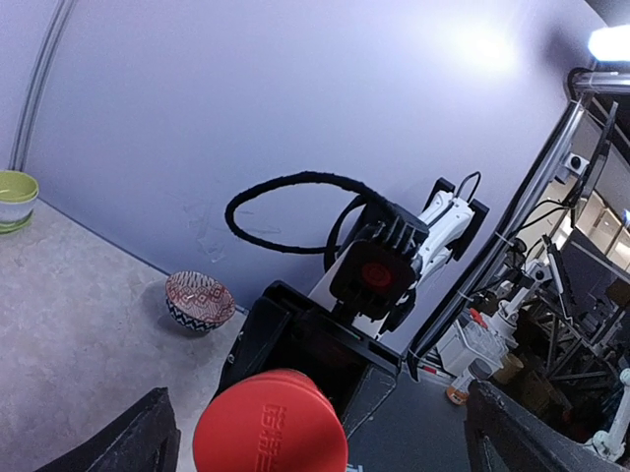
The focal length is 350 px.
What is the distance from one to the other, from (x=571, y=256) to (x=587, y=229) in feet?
1.821

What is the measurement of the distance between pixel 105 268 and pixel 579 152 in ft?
3.058

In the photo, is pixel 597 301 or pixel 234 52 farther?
pixel 597 301

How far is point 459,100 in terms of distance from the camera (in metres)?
0.567

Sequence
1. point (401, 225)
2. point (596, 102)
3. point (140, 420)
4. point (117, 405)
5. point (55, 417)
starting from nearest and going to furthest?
point (140, 420), point (401, 225), point (55, 417), point (117, 405), point (596, 102)

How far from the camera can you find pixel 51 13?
17.86 inches

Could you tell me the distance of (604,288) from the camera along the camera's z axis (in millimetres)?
2720

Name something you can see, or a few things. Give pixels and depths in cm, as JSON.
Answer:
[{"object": "red cap", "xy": [270, 423], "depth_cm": 10.0}]

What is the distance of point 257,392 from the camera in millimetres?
102

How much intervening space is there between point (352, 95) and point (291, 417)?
563 millimetres

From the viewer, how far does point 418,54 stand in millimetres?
540

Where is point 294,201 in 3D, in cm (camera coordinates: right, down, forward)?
(-3.9, -6.5, 63.8)

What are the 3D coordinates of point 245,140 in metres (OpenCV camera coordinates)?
(-0.126, -0.172, 0.598)

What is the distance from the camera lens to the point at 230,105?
57.6 cm

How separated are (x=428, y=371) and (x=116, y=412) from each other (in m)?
0.673

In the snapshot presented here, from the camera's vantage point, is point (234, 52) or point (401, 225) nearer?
point (401, 225)

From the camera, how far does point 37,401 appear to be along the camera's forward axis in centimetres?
26.4

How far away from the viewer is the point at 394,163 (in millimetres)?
611
